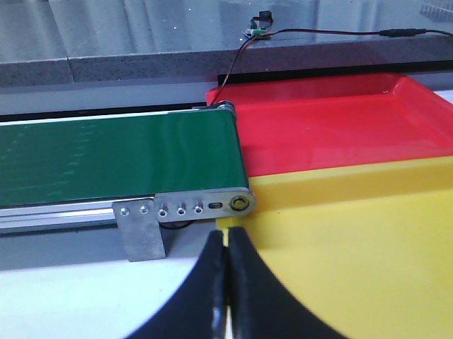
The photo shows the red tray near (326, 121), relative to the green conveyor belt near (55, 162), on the right.
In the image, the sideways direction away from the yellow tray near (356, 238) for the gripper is left.
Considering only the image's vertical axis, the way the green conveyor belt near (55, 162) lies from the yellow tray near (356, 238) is up.
